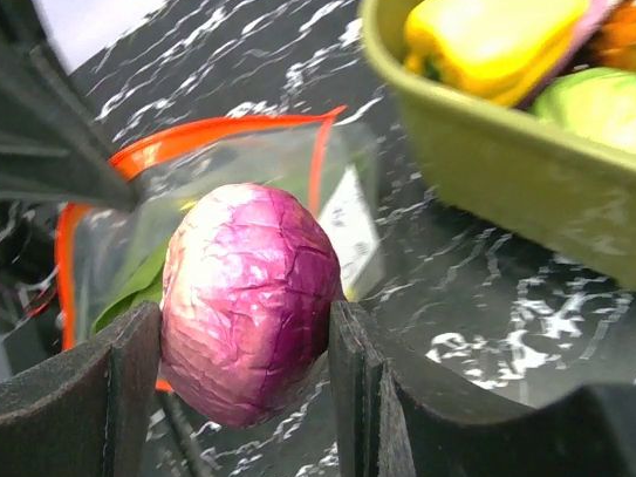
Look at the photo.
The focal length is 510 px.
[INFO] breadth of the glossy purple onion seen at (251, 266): 4.8 cm
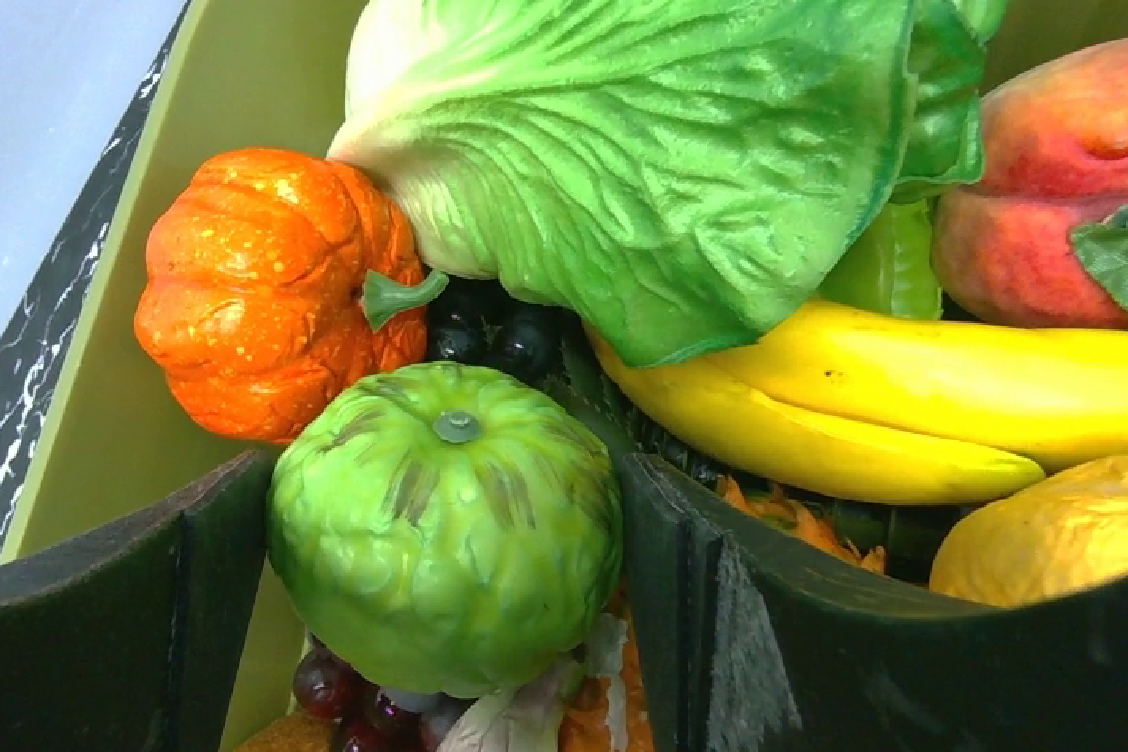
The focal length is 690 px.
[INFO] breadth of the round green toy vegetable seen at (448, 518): 6.4 cm
